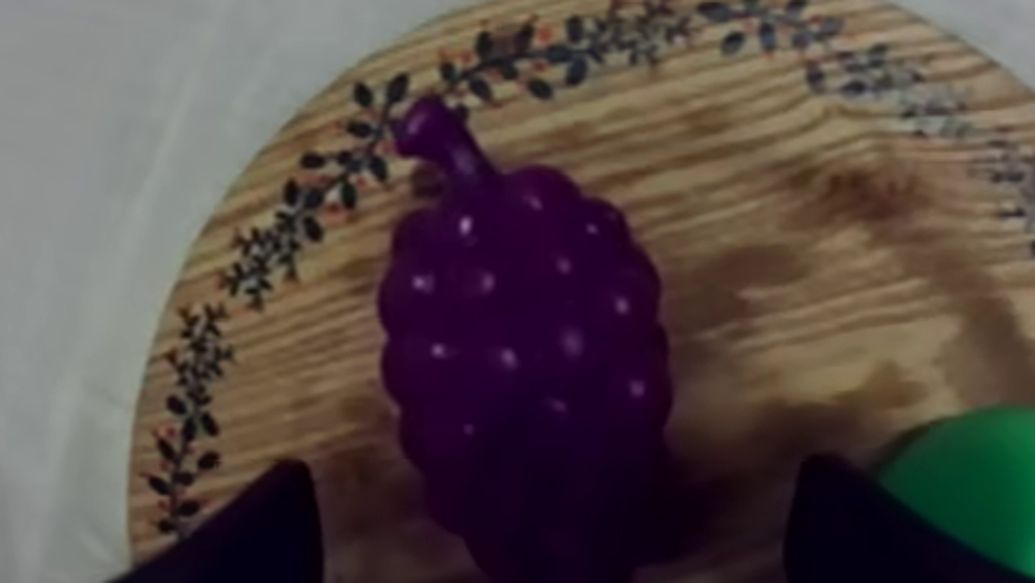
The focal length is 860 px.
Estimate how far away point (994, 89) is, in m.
0.203
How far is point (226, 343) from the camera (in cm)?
24.4
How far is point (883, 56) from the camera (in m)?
0.210
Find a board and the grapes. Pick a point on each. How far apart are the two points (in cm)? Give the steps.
Board: at (808, 228), depth ≈ 22.0 cm
Grapes: at (521, 372), depth ≈ 18.0 cm
Offset across the image ≈ 8.4 cm
Depth offset = 22.0 - 18.0 = 4.0 cm
Distance = sqrt(offset across the image^2 + depth offset^2) = sqrt(8.4^2 + 4.0^2) = 9.3 cm
